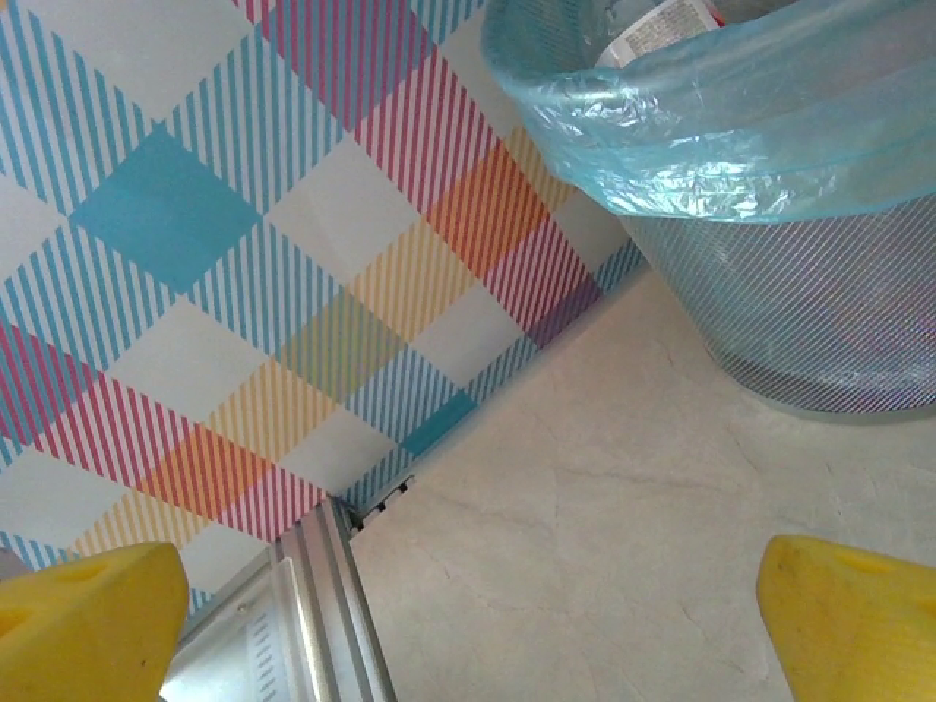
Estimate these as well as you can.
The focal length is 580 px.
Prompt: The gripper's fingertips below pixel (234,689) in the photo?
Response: no

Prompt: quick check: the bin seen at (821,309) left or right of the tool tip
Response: right

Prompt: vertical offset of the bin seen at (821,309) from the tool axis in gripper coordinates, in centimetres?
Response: 2.9 cm down

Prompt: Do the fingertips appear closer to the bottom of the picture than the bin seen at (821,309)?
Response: yes

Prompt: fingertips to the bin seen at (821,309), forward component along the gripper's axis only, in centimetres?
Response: about 18.7 cm

